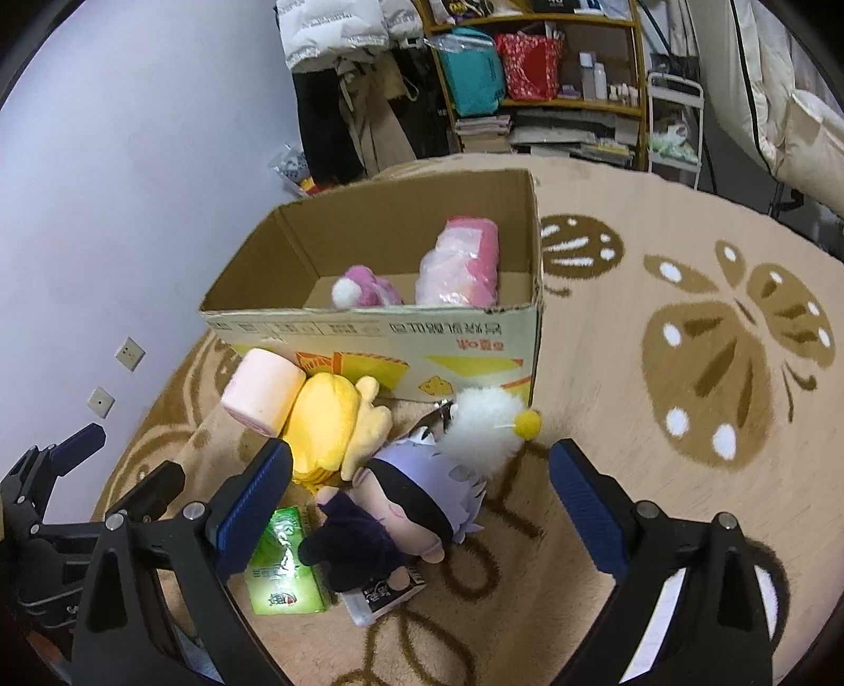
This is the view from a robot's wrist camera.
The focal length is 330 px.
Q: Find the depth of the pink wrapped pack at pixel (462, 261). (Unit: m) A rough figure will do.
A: The pink wrapped pack at pixel (462, 261) sits about 0.22 metres away.
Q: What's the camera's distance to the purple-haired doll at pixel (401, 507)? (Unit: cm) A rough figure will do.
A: 16 centimetres.
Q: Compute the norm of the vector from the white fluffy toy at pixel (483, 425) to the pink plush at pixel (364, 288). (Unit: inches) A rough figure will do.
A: 4 inches
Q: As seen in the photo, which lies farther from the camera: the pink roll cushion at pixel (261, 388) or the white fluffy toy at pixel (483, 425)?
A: My answer is the pink roll cushion.
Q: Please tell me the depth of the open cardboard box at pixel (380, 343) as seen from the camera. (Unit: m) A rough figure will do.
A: The open cardboard box at pixel (380, 343) sits about 0.18 metres away.
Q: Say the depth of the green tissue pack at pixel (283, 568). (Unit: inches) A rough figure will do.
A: About 6 inches.
